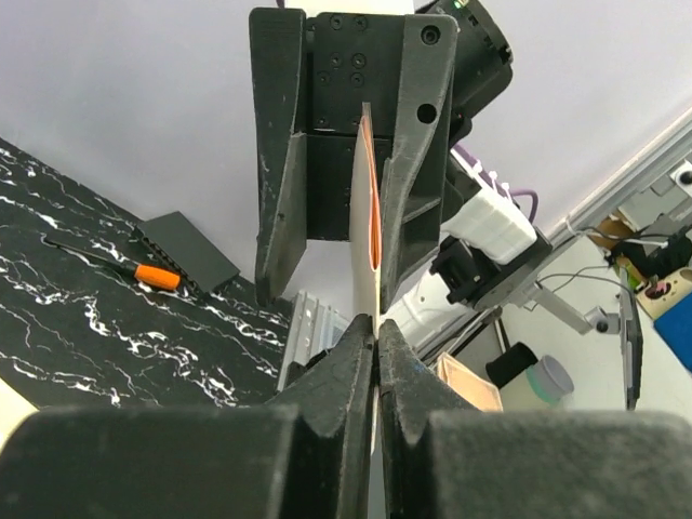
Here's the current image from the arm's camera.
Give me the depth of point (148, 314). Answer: Depth: 70.9 cm.
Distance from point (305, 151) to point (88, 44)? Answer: I'd say 69.4 cm.
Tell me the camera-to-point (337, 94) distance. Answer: Close to 20.6 cm.
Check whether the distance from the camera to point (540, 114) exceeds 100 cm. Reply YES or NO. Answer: NO
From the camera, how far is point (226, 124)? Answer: About 77.2 cm.
